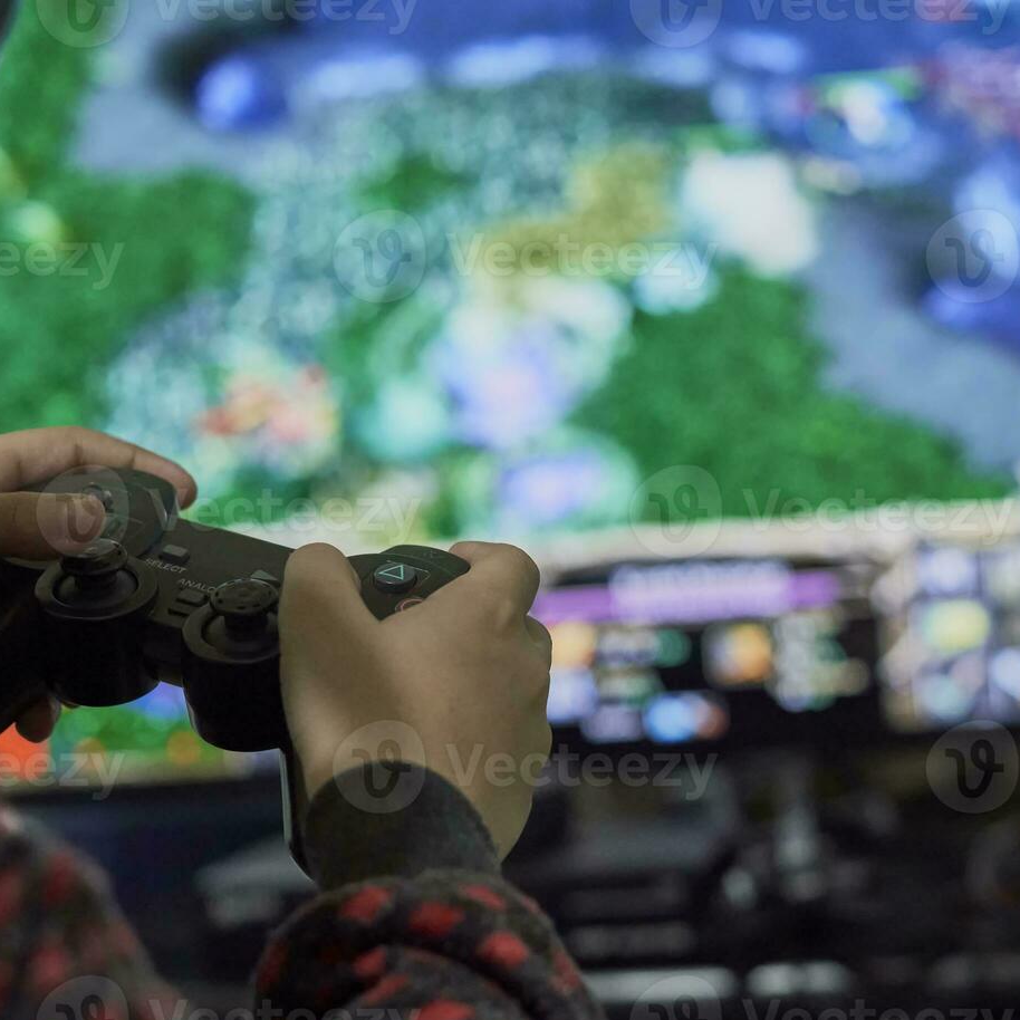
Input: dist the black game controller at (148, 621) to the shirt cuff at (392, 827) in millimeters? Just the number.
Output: 121
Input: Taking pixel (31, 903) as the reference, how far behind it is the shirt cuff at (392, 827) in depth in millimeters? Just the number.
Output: 95
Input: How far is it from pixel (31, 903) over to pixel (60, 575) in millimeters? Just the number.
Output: 198
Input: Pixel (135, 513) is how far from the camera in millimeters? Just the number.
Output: 683
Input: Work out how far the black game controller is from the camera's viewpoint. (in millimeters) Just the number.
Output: 648
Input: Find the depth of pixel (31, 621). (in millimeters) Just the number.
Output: 654
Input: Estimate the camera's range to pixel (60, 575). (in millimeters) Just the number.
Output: 651
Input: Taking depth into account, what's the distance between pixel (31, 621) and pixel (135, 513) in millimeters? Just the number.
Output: 48
